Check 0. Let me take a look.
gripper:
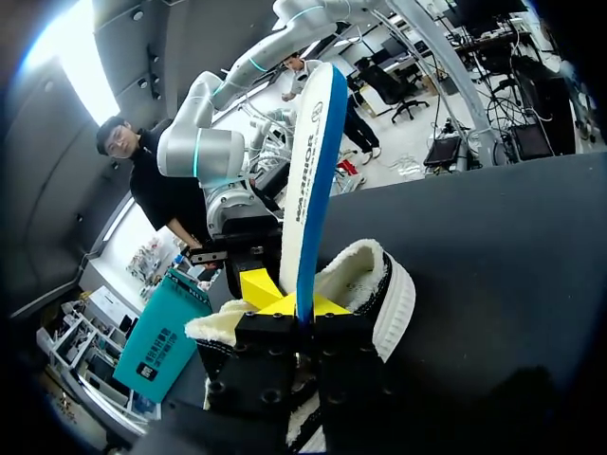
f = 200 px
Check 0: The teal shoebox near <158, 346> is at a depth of 285 millimeters.
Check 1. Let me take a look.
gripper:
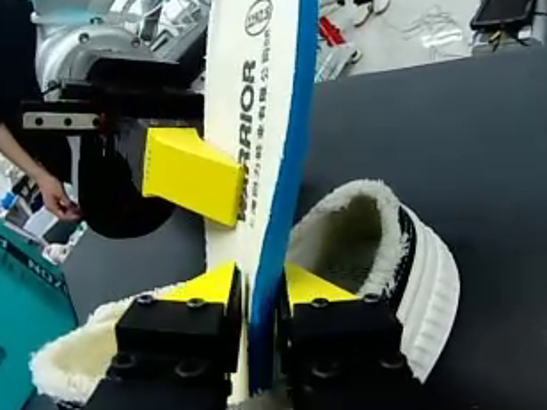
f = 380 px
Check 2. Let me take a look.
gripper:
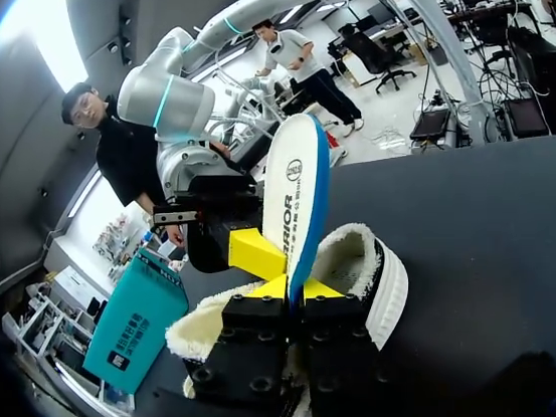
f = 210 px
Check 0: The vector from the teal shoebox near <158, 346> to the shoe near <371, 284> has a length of 458 millimeters.
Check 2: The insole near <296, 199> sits 108 millimeters from the camera.
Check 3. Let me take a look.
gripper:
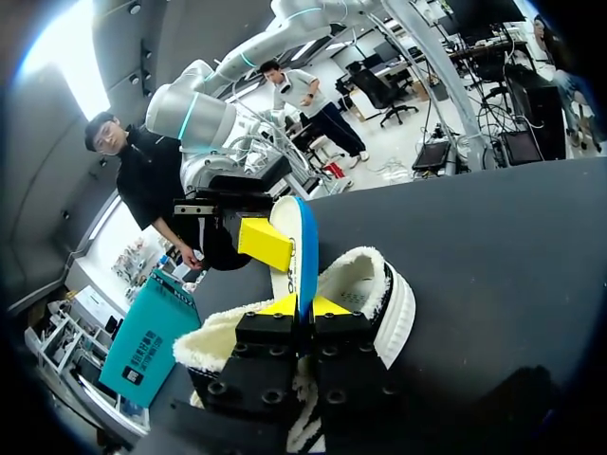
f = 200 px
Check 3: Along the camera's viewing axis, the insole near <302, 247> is 116 millimeters out.
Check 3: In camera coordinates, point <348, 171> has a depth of 2384 millimeters.
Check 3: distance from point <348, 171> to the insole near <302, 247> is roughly 2421 millimeters
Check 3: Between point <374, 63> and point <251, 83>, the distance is 3060 millimeters.
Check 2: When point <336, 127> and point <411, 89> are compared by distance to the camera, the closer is point <411, 89>.
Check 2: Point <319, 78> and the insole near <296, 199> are 2260 millimeters apart.
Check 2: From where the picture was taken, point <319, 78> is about 1882 millimeters away.
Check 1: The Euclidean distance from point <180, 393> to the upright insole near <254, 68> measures 92 millimeters.
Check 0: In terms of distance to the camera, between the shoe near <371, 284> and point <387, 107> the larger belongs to point <387, 107>.
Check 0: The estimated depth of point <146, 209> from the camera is 762 millimeters.
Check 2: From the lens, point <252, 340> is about 69 millimeters away.
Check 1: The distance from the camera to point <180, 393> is 71 millimeters.
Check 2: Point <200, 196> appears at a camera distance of 178 millimeters.
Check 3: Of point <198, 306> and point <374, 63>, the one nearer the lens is point <198, 306>.
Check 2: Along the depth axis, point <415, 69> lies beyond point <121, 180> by 1398 millimeters.
